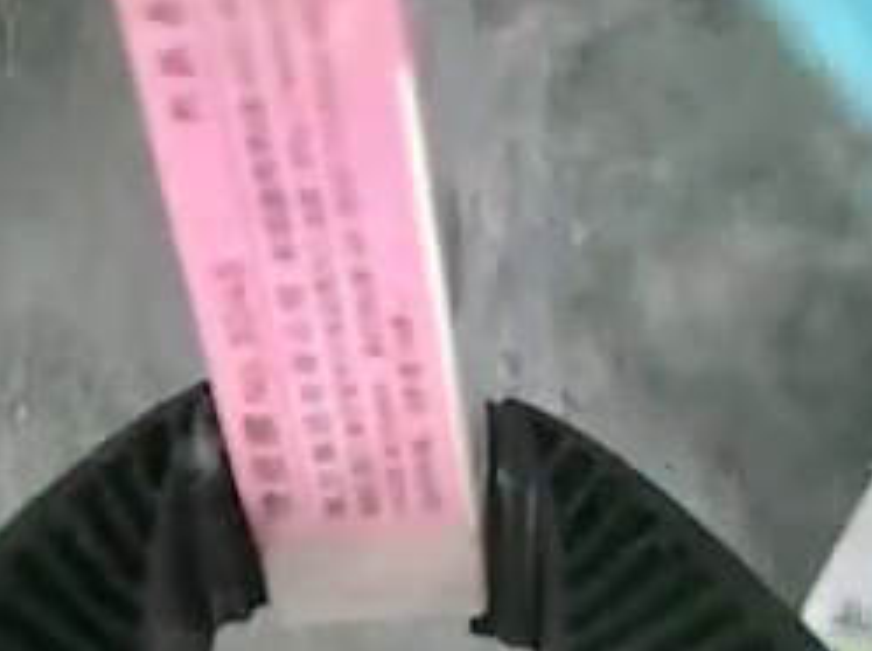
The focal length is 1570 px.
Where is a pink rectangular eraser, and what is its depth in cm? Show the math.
Location: (295, 124)
Edges: (159, 179), (426, 147)
Apparent size = sqrt((426 - 159)**2 + (179 - 147)**2) = 269 px
True size ~ 1.9 cm
Depth = focal length * true size / apparent size = 1570 * 1.9 / 269 = 11.1 cm
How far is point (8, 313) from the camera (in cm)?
20.4
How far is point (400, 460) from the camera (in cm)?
12.0
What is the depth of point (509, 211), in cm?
20.5
